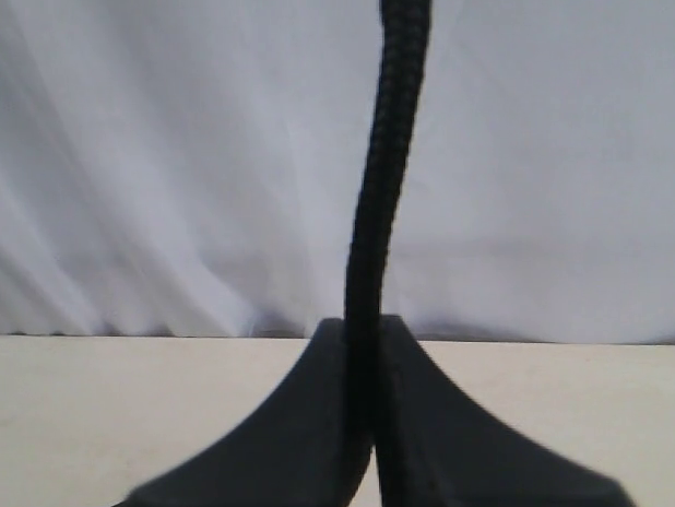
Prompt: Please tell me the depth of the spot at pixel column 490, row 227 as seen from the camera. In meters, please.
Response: Roughly 0.458 m.

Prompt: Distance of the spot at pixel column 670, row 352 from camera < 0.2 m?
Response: No

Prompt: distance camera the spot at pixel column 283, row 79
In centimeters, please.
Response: Its depth is about 40.1 cm.

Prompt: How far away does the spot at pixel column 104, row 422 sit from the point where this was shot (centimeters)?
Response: It's roughly 56.5 cm from the lens.

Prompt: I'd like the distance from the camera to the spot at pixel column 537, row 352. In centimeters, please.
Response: Around 51.3 cm.

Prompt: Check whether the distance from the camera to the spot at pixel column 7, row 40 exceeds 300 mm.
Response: Yes

